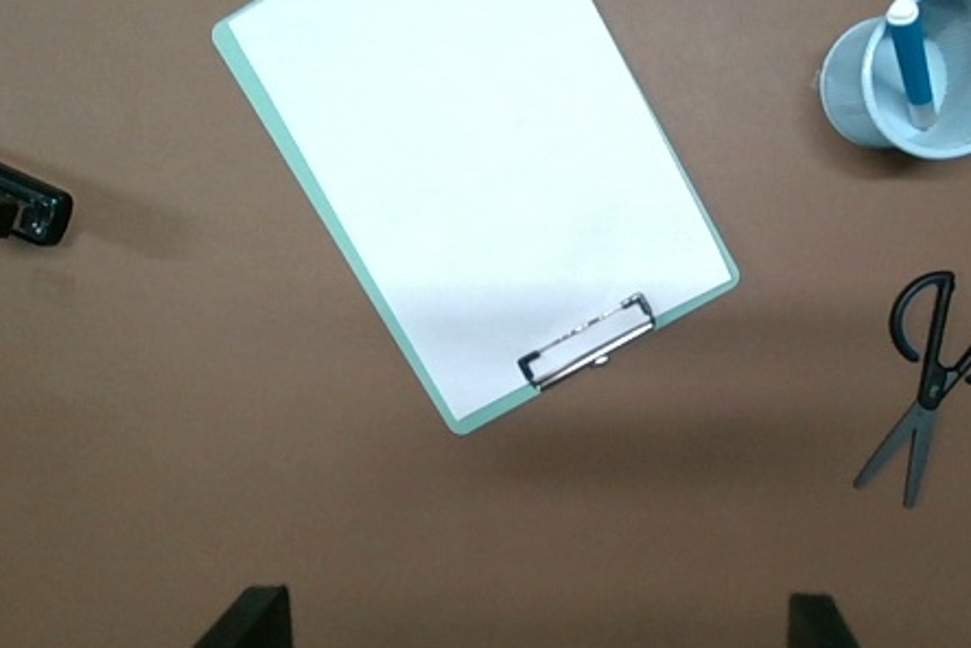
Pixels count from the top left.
<question>Estimate the camera's range to the blue marker. Tell me briefly.</question>
<answer>Roughly 0.425 meters.</answer>
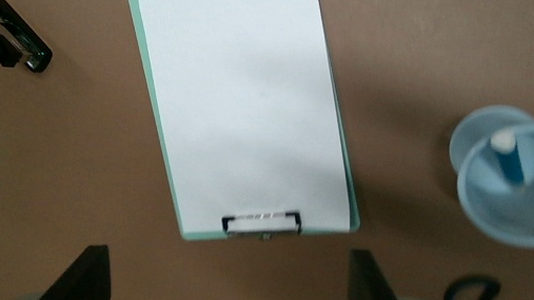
<question>Estimate the camera's range to the blue marker. Tell me briefly.</question>
<answer>Roughly 0.271 meters.</answer>
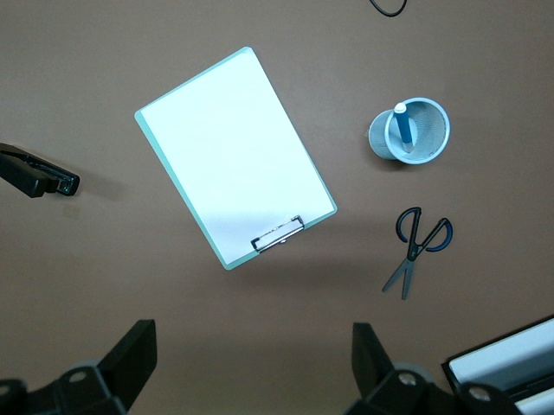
<question>Estimate the camera's range to the blue marker. Tell me briefly.</question>
<answer>Roughly 0.440 meters.</answer>
